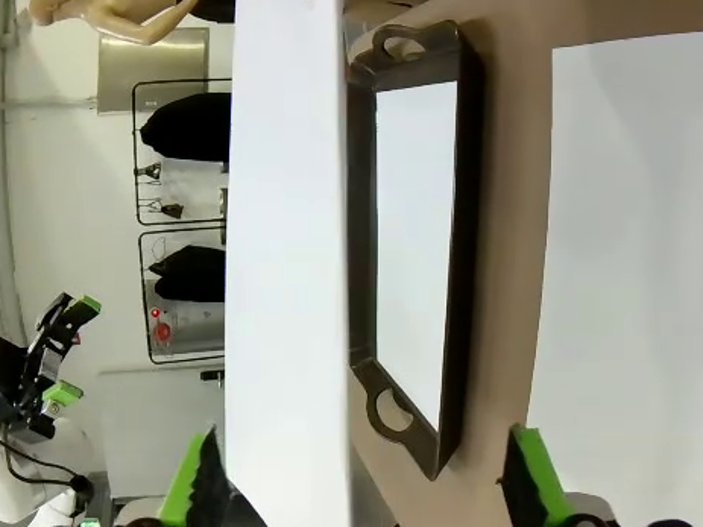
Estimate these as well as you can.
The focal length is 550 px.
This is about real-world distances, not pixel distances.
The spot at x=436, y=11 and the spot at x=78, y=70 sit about 3.86 m from each other.
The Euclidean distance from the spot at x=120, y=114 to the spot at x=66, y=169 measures 0.57 m.
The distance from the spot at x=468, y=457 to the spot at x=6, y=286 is 4.07 m.
